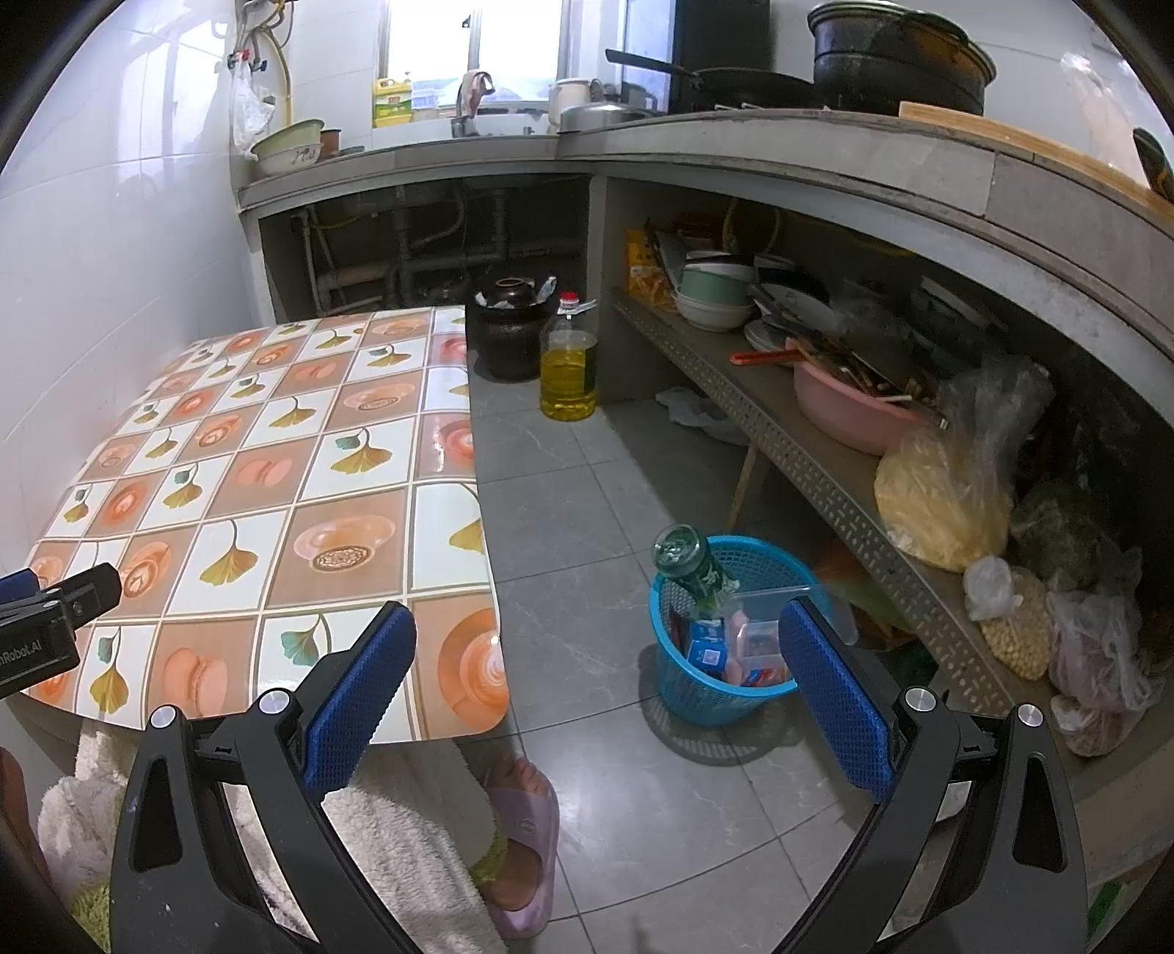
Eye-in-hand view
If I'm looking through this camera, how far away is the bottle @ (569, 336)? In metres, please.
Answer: 1.150 metres or so.
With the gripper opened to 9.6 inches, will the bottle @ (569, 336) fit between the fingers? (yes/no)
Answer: Yes.
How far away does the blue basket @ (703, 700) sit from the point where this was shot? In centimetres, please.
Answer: The blue basket @ (703, 700) sits about 51.6 centimetres away.
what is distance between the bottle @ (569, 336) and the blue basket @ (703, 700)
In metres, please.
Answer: Around 0.942 metres, point to point.
